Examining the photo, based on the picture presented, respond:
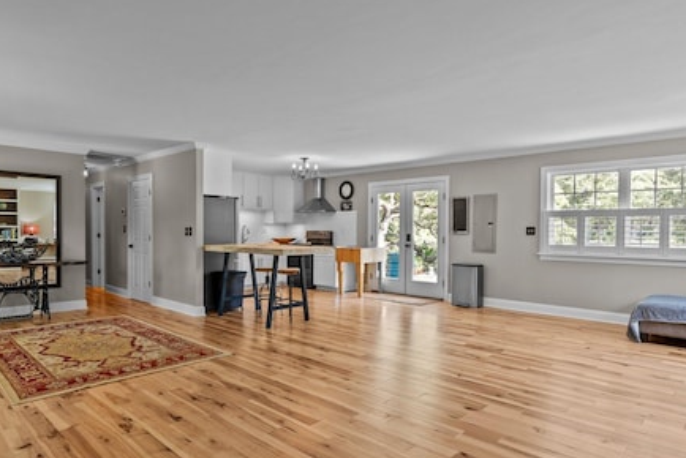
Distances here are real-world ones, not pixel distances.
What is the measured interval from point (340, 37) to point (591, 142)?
14.9 feet

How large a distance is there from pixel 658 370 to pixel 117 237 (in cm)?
776

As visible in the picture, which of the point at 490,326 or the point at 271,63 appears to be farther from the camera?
the point at 490,326

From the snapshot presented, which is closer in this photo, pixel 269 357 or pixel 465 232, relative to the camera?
pixel 269 357

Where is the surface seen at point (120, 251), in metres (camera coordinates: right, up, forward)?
(-3.86, -0.40, 7.83)

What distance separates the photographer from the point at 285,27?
2.64 metres

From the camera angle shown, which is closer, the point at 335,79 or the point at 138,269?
the point at 335,79

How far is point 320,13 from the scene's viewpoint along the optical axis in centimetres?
248

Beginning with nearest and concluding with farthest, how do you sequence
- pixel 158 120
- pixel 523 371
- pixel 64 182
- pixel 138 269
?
pixel 523 371 < pixel 158 120 < pixel 64 182 < pixel 138 269

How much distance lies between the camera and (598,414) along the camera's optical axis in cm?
299

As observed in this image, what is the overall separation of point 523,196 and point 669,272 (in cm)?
196

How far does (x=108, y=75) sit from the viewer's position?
339 cm

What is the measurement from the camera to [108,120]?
15.8 ft

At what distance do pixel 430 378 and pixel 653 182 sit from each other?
13.4 ft

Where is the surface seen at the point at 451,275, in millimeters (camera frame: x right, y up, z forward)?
(1722, -753, 7448)

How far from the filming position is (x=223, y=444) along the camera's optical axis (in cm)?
242

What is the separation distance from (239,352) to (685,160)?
17.7 ft

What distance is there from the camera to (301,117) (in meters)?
4.74

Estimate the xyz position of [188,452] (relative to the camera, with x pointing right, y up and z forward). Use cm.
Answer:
(-80, -116, 232)

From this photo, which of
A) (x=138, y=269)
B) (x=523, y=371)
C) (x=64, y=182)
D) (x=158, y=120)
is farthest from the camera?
(x=138, y=269)

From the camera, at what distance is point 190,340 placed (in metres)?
4.64

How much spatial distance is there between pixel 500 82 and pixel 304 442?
2.96 meters

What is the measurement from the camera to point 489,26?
266 cm
